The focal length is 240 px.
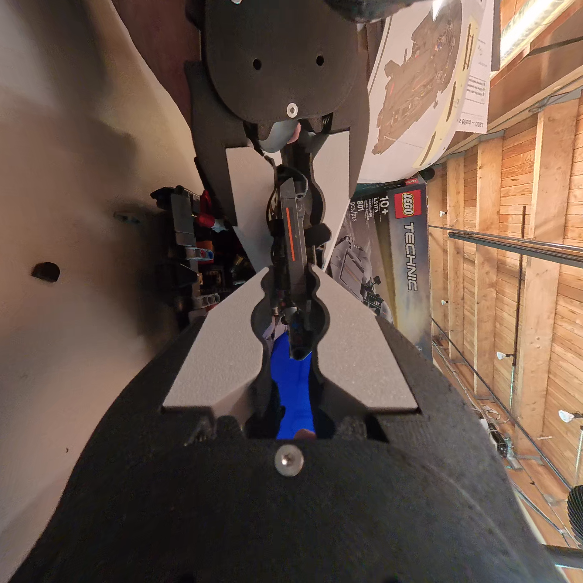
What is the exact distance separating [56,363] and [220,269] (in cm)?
11.0

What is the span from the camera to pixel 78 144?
0.430 feet

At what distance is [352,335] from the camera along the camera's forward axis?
85 mm

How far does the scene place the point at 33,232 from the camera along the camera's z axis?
0.108m

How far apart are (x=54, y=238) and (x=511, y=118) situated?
14.712 feet

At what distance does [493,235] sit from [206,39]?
4113 millimetres

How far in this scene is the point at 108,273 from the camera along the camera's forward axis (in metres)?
0.139

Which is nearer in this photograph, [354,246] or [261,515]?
[261,515]

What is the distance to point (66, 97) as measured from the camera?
128 millimetres

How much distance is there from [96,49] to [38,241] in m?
0.129

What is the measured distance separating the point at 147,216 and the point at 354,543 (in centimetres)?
19.5

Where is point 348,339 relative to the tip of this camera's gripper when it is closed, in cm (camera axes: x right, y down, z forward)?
(1.9, 3.1, -6.9)

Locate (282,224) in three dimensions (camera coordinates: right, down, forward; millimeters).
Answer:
(-5, -39, 144)

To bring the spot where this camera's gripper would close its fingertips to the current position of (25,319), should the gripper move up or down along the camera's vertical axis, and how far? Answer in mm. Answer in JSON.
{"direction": "down", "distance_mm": 26}

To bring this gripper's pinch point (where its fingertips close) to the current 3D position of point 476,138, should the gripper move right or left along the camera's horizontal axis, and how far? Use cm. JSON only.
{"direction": "right", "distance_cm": 282.7}

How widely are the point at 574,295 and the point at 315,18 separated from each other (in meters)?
4.042

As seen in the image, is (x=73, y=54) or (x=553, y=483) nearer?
(x=73, y=54)

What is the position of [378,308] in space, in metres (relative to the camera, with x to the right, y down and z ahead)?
(0.164, 0.032, 0.459)

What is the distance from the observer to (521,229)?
11.161 ft

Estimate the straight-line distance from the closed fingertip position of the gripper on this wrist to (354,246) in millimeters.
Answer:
315

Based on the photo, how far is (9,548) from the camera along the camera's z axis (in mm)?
91

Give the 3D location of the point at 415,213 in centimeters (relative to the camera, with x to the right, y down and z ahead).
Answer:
(20.5, -13.0, 40.4)

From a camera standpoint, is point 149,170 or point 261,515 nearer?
point 261,515

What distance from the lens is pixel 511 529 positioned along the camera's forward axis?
1.74 inches

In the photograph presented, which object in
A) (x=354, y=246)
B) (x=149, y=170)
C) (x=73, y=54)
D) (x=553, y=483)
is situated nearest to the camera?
(x=73, y=54)

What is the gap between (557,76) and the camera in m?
1.934

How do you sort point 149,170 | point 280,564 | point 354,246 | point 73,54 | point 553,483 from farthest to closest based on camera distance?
point 553,483 → point 354,246 → point 149,170 → point 73,54 → point 280,564
